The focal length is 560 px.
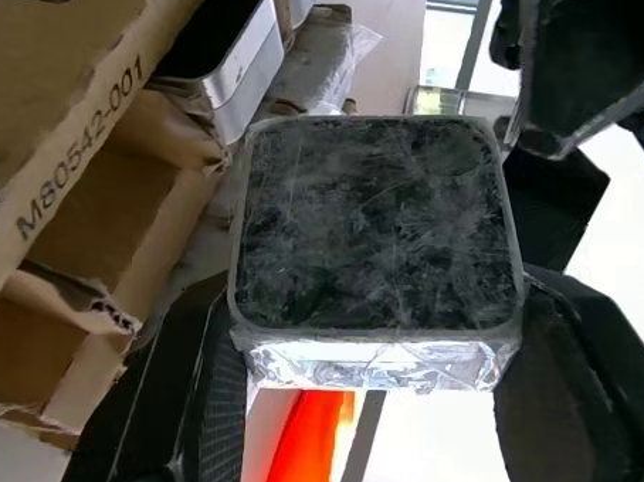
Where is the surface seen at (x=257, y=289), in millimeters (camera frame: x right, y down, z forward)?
(-9, 7, 82)

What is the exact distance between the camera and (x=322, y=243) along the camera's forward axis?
86 mm

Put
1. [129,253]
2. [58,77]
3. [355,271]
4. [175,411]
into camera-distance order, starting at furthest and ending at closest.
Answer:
[129,253] > [58,77] > [355,271] > [175,411]

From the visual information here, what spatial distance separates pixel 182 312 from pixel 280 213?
0.022 m

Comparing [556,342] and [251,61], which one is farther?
[251,61]

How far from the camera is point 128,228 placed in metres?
0.135

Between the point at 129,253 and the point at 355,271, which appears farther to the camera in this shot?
the point at 129,253

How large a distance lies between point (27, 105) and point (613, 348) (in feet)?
0.341

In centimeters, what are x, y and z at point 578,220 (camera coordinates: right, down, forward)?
(7.1, -0.6, 15.7)

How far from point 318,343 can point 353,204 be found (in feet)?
0.078

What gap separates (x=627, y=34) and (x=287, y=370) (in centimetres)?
6.7

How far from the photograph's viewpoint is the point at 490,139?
0.316 feet

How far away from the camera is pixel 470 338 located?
0.077 metres

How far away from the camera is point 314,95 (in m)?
0.195

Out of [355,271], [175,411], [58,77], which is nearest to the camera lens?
[175,411]

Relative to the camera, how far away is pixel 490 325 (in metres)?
0.078

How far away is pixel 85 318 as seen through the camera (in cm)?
11.9

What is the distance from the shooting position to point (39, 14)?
0.391 ft

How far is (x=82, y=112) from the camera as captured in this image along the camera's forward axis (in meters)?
0.106

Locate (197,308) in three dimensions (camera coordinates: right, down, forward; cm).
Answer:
(-1.8, 1.0, 8.0)

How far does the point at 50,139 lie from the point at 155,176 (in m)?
0.048

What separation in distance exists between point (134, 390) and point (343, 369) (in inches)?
1.27

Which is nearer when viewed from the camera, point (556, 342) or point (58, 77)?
point (556, 342)
